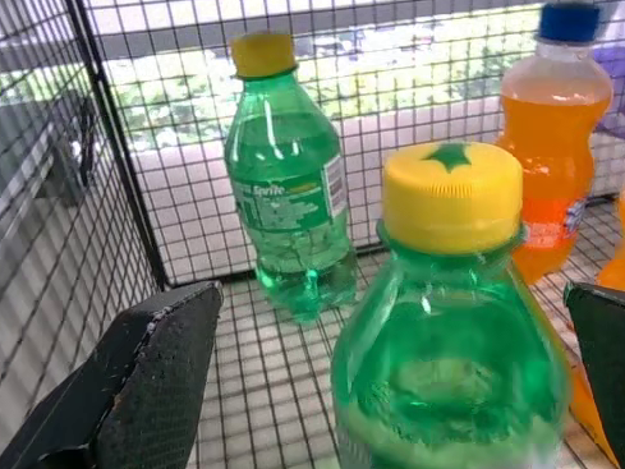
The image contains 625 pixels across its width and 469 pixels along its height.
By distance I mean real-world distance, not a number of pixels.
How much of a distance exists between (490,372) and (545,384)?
0.01 m

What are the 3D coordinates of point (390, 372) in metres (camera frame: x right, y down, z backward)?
(0.018, 0.032, -0.115)

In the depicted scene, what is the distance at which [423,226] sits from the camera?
10.2cm

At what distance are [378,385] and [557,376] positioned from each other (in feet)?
0.14

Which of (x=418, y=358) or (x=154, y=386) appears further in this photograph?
(x=418, y=358)

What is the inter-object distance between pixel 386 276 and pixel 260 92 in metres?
0.18

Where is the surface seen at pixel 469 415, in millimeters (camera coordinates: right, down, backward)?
(36, 41, -110)

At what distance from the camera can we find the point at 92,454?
0.06 metres

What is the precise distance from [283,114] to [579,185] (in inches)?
6.63

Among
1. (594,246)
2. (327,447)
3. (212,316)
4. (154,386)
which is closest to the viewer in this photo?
(154,386)

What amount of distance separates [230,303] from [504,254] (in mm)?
260

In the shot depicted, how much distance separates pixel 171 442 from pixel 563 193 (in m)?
0.26

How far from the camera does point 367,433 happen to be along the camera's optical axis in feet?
0.38

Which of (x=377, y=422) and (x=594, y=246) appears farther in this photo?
(x=594, y=246)

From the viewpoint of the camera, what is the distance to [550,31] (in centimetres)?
25.9

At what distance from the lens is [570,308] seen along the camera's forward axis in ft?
0.31

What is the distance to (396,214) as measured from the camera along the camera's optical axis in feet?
0.35

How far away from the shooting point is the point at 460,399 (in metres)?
0.11

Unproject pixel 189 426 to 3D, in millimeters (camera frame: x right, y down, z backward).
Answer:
(-20, 31, -82)

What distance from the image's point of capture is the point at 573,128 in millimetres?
261

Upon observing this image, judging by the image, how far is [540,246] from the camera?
28.7 cm

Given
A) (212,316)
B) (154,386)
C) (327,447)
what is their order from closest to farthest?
(154,386) → (212,316) → (327,447)

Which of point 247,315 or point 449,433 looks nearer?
point 449,433
